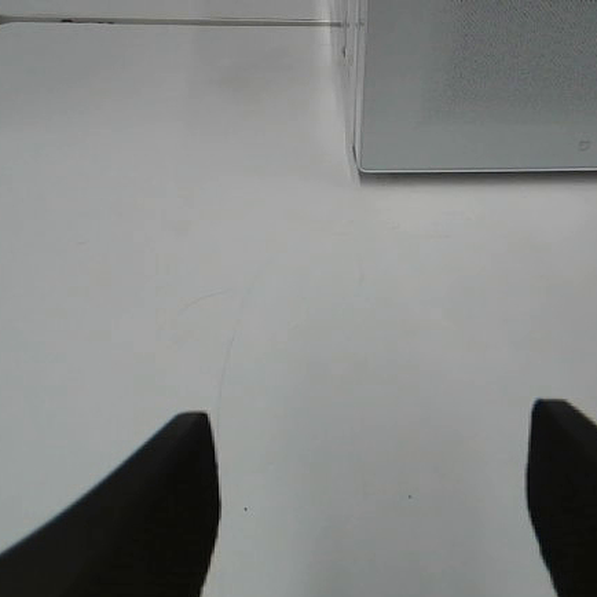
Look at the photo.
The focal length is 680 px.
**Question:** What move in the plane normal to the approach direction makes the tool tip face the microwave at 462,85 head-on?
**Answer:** right 0.067 m / up 0.044 m

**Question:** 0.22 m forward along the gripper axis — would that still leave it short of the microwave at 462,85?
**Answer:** yes

